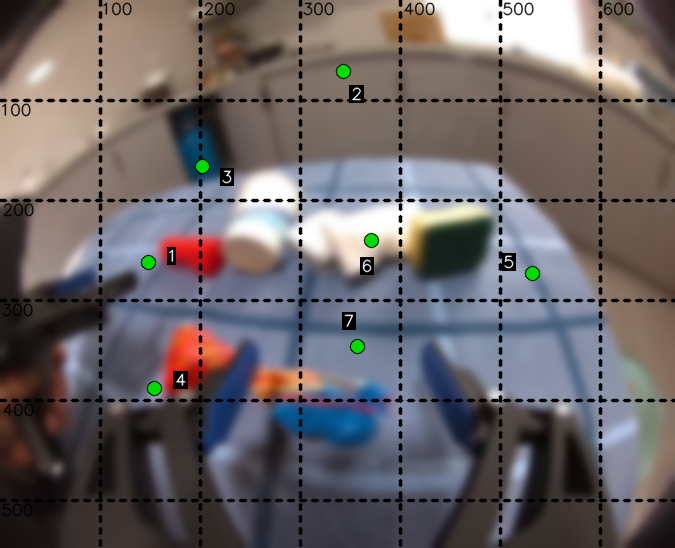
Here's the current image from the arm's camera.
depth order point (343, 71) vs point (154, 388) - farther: point (343, 71)
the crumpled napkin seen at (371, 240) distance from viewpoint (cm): 20.3
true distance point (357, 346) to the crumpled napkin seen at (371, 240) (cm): 8.2
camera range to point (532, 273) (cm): 19.2
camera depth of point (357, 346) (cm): 17.4
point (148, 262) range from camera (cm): 28.7
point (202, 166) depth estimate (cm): 156.0
